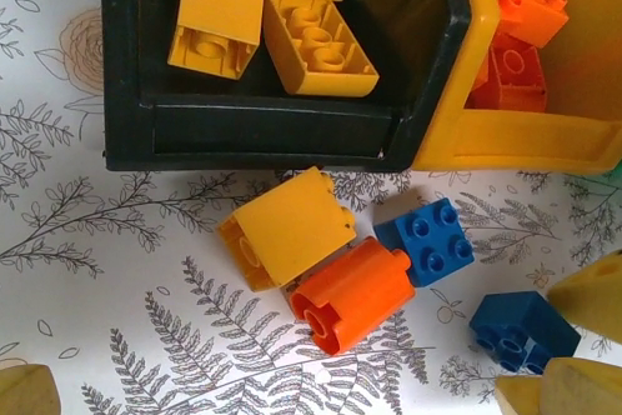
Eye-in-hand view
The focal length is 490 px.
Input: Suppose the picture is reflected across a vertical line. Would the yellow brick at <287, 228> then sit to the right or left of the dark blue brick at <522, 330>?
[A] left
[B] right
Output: B
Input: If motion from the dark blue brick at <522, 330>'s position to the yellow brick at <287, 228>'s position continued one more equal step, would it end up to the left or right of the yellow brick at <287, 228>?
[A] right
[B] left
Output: B
